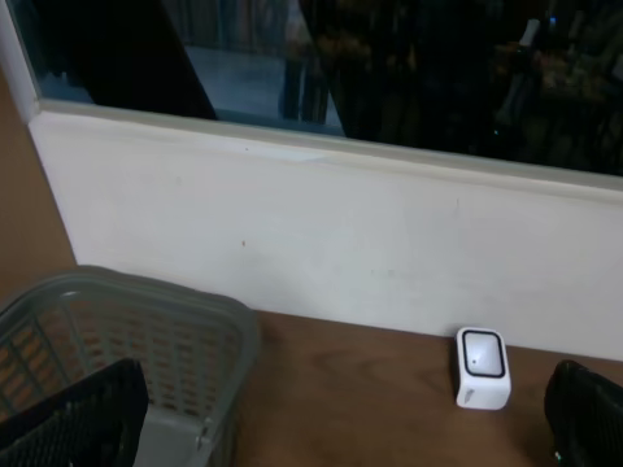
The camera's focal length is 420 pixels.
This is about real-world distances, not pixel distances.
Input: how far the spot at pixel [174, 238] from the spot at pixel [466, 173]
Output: around 53.9 cm
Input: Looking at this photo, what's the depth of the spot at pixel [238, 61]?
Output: around 65.0 cm
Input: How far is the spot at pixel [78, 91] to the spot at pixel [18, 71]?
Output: around 8.1 cm
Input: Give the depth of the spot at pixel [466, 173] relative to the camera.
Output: around 64.7 cm
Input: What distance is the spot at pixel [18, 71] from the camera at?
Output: around 68.6 cm
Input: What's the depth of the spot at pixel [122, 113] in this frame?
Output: around 71.9 cm
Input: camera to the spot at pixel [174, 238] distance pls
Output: around 81.7 cm
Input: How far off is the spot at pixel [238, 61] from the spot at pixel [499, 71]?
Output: around 39.0 cm
